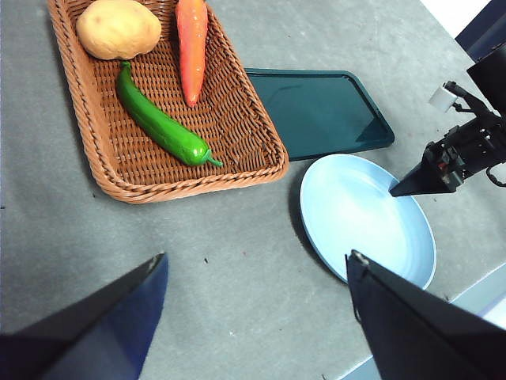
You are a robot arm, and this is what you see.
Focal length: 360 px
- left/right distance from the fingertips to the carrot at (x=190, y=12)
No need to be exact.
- 8 centimetres left
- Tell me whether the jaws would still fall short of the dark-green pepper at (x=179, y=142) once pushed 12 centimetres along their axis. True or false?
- true
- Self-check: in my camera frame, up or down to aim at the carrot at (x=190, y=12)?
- up
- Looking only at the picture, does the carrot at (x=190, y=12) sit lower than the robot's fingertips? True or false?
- false
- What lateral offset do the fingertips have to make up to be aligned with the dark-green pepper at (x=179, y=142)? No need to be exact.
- 8 centimetres left
